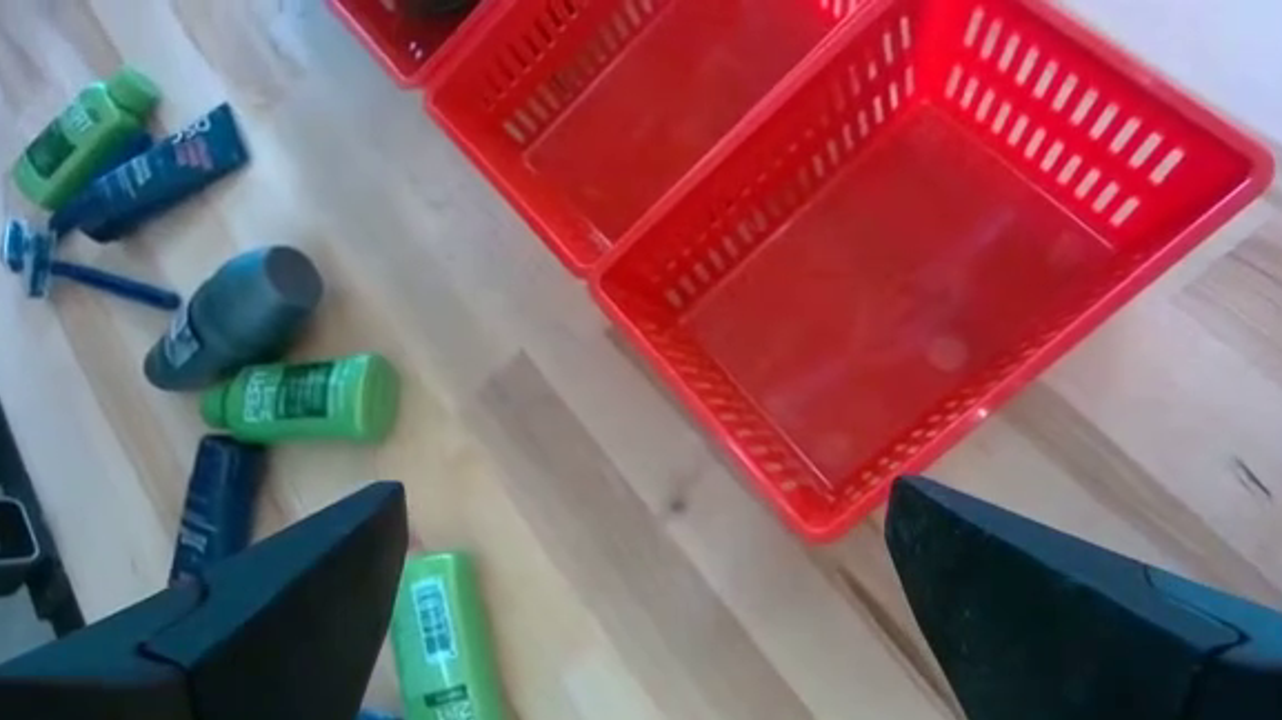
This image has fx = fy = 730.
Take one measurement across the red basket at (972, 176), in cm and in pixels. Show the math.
Physical size ≈ 15.2 cm
Edge pixels: (690, 406), (1120, 54)
Size in pixels = √((1120 - 690)² + (406 - 54)²) = 556 px
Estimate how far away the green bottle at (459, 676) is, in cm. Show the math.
Physical size ≈ 3.5 cm
Edge pixels: (401, 686), (496, 671)
Size in pixels = √((496 - 401)² + (686 - 671)²) = 96 px
Distance from the camera = focal length × physical size / size in pixels = 730 × 3.5 / 96 = 26.6 cm
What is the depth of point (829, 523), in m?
0.20
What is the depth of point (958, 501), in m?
0.09
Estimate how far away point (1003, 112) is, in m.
0.24
